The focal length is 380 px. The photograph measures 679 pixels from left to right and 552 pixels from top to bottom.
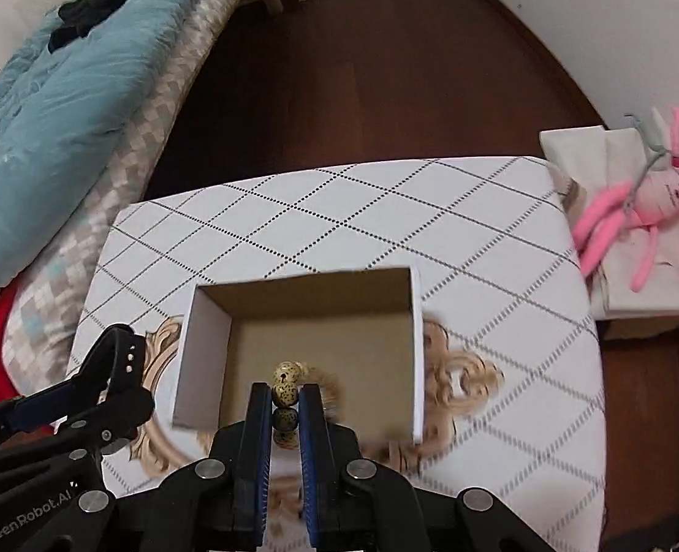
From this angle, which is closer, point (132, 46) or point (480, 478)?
point (480, 478)

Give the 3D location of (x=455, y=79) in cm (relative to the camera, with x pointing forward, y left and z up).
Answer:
(112.8, -41.5, 66.5)

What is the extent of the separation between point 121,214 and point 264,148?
739 mm

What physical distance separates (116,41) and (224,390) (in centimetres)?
70.4

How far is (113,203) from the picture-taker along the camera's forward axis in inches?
19.86

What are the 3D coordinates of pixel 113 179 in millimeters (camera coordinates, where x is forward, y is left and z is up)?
(517, 358, 162)

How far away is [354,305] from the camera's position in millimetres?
311

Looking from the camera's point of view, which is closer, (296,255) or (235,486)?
(235,486)

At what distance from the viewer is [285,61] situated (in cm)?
138.5

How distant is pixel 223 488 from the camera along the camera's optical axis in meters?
0.069

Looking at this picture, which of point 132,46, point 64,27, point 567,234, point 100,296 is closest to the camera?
point 567,234

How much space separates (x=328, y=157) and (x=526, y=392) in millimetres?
917

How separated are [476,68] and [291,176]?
110.7cm

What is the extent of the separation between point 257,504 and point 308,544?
0.237 meters

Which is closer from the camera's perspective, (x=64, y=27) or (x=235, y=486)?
(x=235, y=486)

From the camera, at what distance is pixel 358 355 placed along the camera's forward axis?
0.306 m

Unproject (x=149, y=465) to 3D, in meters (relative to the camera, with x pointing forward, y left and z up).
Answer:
(0.291, 0.175, -0.180)

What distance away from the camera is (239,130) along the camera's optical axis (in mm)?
1208

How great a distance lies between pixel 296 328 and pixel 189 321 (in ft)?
0.311

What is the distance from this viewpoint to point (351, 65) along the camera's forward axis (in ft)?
4.169

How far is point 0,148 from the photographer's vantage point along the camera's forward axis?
0.389 meters

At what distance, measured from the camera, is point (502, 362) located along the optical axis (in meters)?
0.282

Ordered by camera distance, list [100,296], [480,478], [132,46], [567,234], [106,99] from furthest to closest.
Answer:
[132,46], [106,99], [100,296], [567,234], [480,478]
